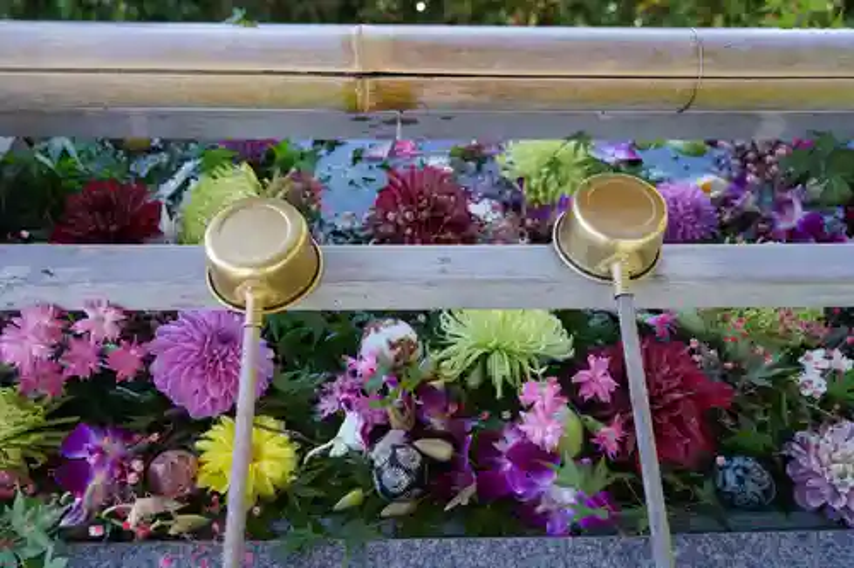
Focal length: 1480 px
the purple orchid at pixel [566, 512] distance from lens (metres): 1.2
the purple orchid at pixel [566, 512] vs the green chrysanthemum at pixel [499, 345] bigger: green chrysanthemum
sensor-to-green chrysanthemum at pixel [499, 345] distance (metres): 1.3
